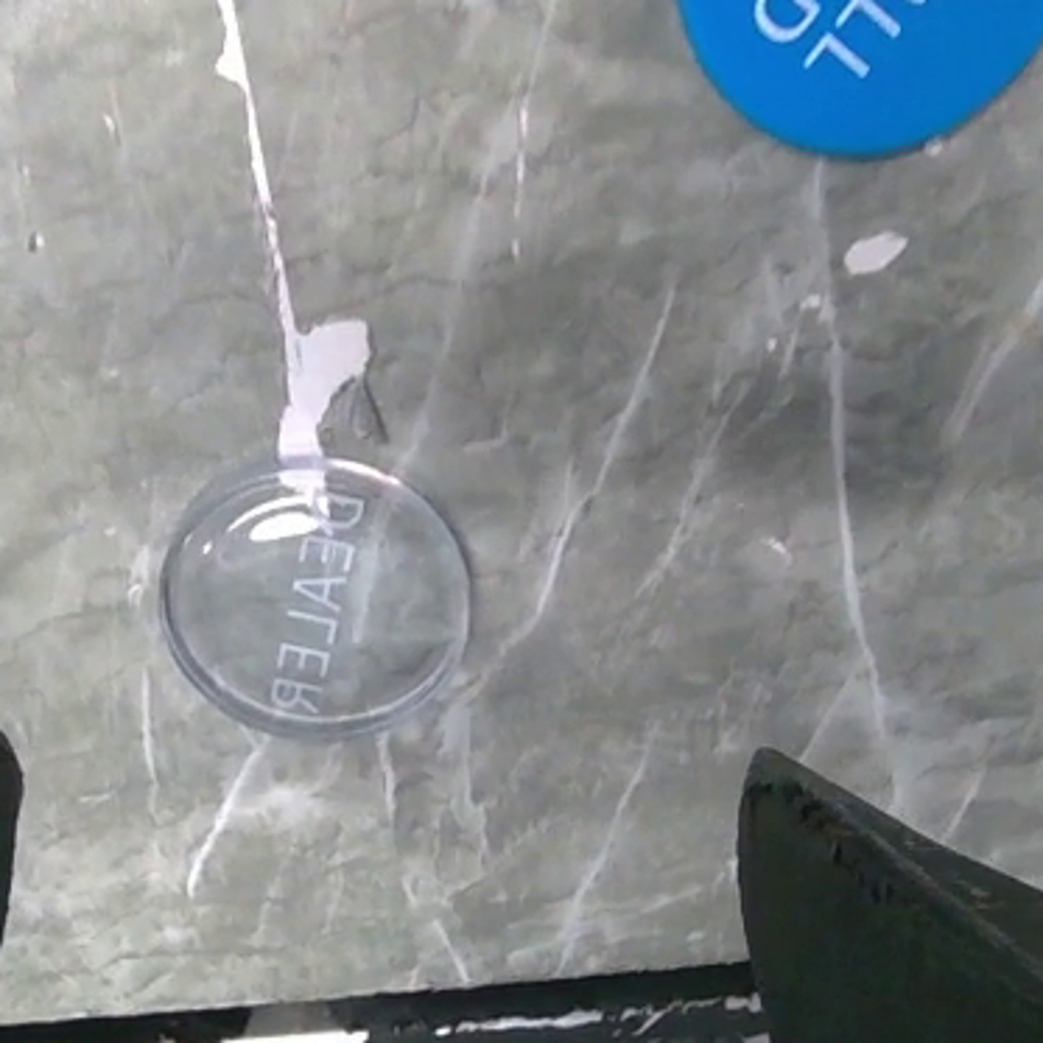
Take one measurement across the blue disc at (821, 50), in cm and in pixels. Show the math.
Real size ≈ 4.3 cm
Endpoints: (694, 50), (1036, 50)
Size in pixels = 1036 - 694 = 342 px
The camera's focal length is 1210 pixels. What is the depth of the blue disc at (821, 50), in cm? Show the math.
Distance from the camera = focal length * real size / size in pixels = 1210 * 4.3 / 342 = 15.2 cm
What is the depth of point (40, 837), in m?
0.224
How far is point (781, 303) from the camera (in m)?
0.174
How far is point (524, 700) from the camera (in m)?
0.208
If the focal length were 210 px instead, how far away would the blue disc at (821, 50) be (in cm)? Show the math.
Distance from the camera = focal length * real size / size in pixels = 210 * 4.3 / 342 = 2.6 cm
